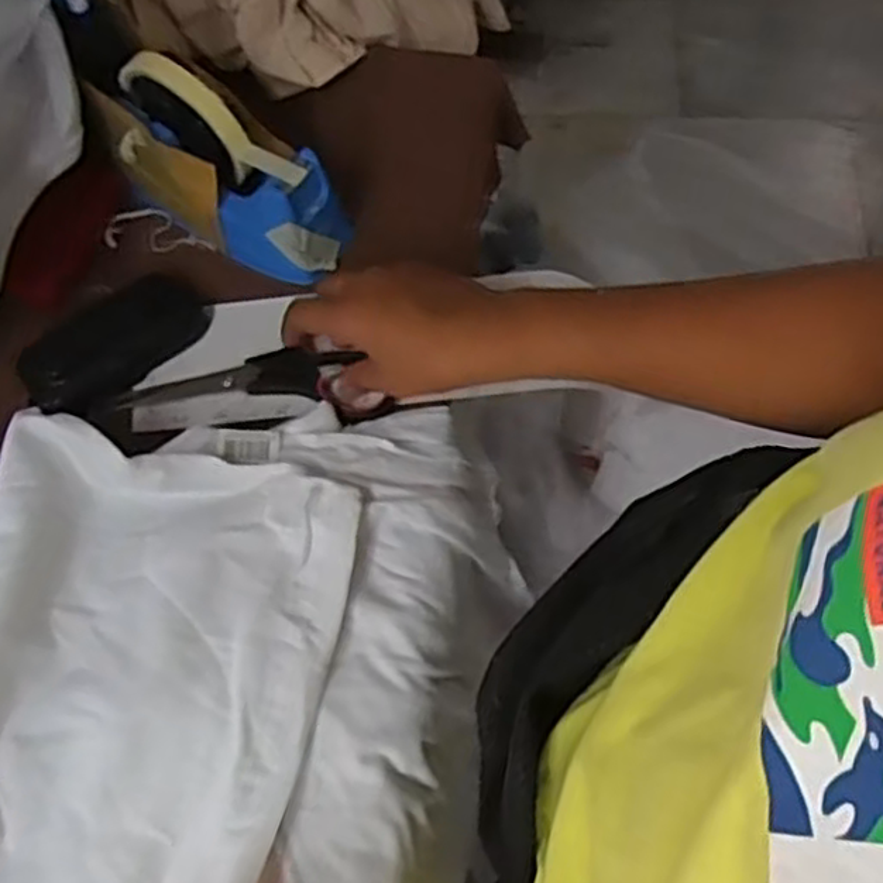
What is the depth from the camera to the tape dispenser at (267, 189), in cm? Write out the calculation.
Edge pixels: (156, 53), (310, 285)
Actual size parallel to the image plane ~ 16.9 cm
Size in the image = sqrt((310 - 156)**2 + (285 - 53)**2) = 278 px
Focal length ~ 900 px
Distance from the camera = focal length * actual size / size in the image = 900 * 16.9 / 278 = 54.7 cm
